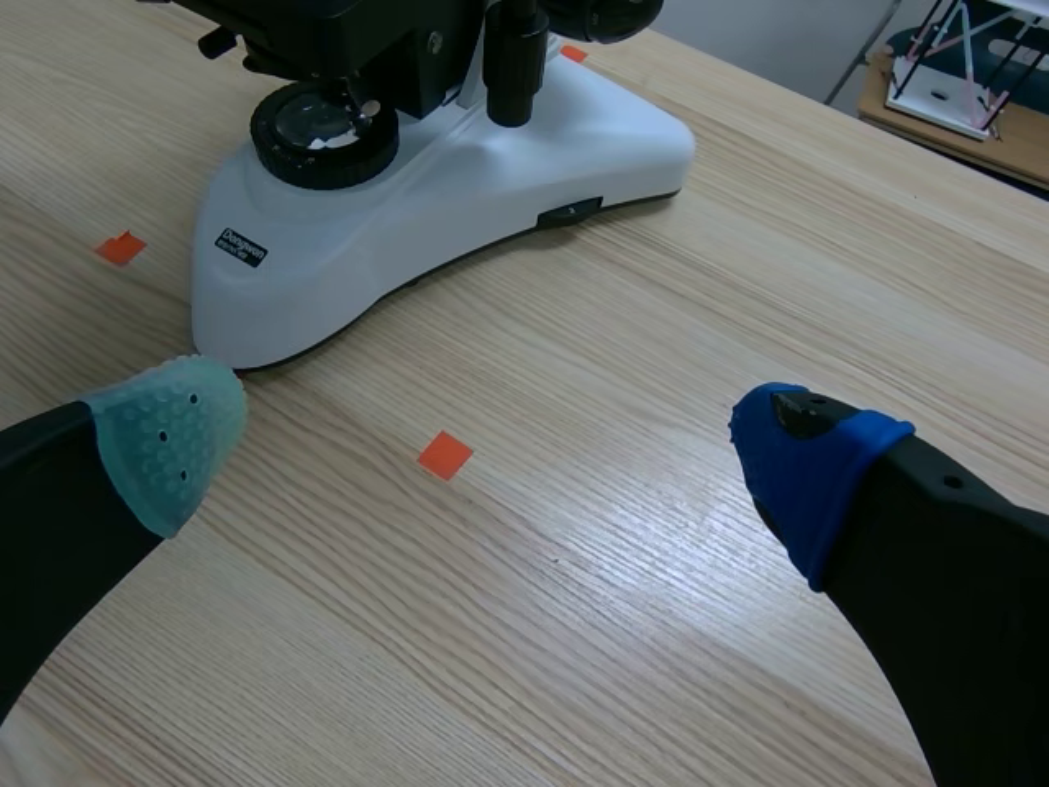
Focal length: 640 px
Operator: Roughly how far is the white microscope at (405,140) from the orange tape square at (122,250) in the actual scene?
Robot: 6.8 inches.
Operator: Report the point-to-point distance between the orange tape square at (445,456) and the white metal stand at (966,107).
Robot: 44.0 inches.
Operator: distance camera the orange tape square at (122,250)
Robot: 13.5 inches.
